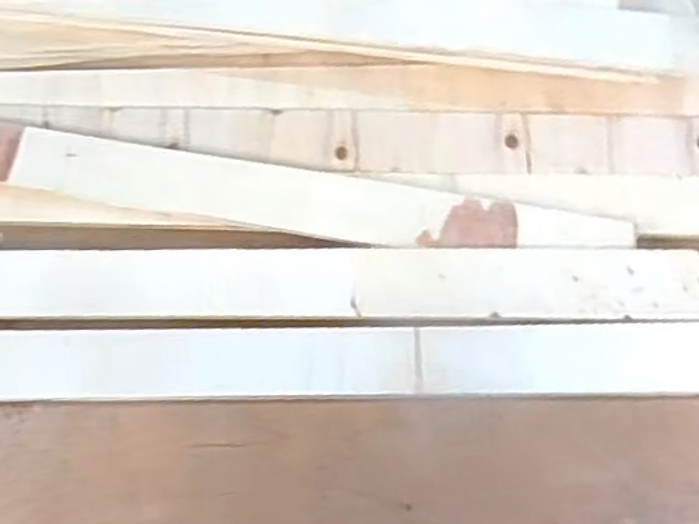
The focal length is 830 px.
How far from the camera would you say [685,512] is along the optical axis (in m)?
0.740

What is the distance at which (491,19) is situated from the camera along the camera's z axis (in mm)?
946

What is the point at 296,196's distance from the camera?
2.926ft

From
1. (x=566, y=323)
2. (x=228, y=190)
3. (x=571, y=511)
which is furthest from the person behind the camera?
(x=228, y=190)

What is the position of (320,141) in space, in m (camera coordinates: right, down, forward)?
(-0.033, -0.132, 0.925)

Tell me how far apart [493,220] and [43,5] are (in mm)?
565

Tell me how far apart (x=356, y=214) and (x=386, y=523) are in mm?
319

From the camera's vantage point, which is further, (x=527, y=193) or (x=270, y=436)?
(x=527, y=193)

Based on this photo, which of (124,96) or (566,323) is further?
(124,96)

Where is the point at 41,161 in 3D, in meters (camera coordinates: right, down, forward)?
(-0.341, -0.111, 0.912)

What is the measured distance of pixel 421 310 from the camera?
0.820 m

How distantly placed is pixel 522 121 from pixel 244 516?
1.689 feet

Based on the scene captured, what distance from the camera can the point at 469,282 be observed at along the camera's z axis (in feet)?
2.722

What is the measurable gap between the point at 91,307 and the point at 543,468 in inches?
18.65

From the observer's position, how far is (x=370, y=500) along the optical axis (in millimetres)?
737

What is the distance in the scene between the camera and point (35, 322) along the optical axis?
2.709 feet

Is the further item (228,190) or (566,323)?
(228,190)

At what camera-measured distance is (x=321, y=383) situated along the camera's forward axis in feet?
2.598

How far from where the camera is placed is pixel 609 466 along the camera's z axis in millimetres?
758

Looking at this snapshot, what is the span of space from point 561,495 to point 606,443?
67mm

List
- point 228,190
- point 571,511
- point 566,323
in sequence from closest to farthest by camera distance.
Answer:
point 571,511 < point 566,323 < point 228,190

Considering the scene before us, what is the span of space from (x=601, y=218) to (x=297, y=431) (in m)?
0.378

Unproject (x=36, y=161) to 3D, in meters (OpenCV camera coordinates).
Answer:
(-0.347, -0.111, 0.912)
